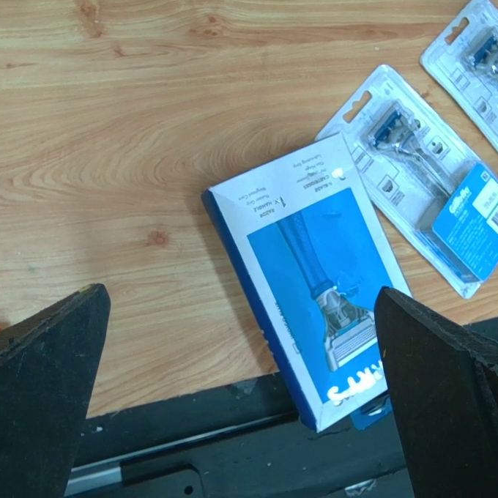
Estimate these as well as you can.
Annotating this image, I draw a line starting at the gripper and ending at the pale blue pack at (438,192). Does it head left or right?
Right.

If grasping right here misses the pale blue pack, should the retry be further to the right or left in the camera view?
Right.

